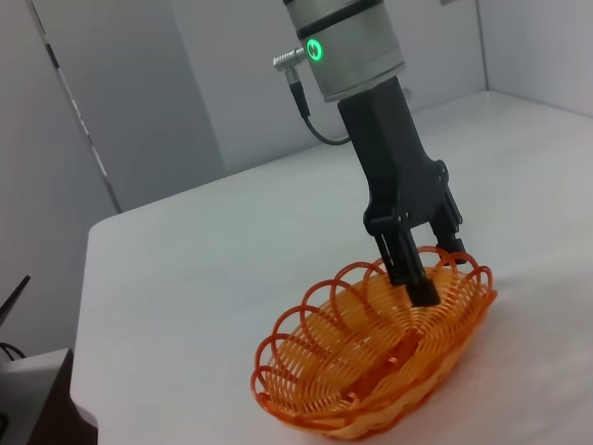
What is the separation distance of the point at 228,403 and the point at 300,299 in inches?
4.86

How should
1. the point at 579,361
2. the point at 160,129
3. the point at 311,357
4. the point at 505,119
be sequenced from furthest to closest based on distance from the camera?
the point at 160,129 > the point at 505,119 > the point at 311,357 > the point at 579,361

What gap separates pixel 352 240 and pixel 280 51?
0.358m

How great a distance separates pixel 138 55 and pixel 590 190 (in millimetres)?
719

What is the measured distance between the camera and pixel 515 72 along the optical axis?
81.7 cm

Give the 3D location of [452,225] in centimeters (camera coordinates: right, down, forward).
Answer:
(11.1, 0.2, 44.1)

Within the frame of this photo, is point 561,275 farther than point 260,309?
No

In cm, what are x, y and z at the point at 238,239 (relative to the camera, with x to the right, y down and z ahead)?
(-6.2, 1.9, 66.2)

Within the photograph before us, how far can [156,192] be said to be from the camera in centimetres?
109.1

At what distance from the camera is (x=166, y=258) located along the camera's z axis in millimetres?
672

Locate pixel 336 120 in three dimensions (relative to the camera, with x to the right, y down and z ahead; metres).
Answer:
(0.058, -0.146, 0.883)

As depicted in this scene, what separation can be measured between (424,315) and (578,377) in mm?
116

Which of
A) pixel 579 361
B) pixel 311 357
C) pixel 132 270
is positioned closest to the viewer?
pixel 579 361

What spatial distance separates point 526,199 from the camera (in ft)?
1.867

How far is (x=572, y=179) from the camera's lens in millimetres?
581

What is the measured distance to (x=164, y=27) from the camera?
987 mm

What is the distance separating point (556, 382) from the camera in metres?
0.360

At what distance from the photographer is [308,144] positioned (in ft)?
2.922

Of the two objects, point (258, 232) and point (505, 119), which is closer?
point (258, 232)

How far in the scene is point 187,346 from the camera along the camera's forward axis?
500mm

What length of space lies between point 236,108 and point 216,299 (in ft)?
1.236

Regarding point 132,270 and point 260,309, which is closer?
point 260,309

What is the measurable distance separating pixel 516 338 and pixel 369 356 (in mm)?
97
